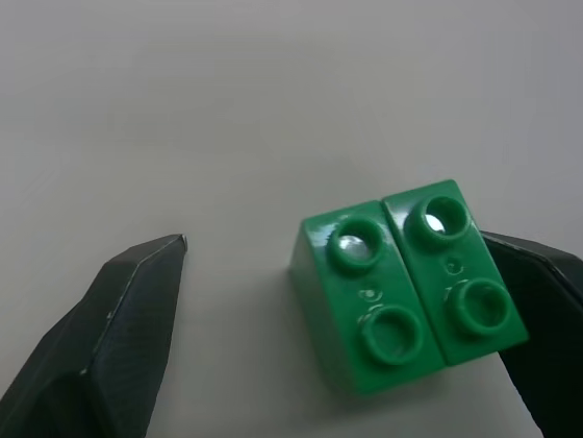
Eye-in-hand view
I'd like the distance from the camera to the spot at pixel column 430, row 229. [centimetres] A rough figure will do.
8 centimetres

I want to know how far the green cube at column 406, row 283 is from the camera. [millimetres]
76 millimetres

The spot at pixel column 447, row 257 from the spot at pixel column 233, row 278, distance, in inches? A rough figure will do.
2 inches

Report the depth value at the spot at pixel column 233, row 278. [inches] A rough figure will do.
4 inches

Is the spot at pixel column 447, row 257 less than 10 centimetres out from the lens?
yep

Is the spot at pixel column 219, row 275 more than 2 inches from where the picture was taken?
yep

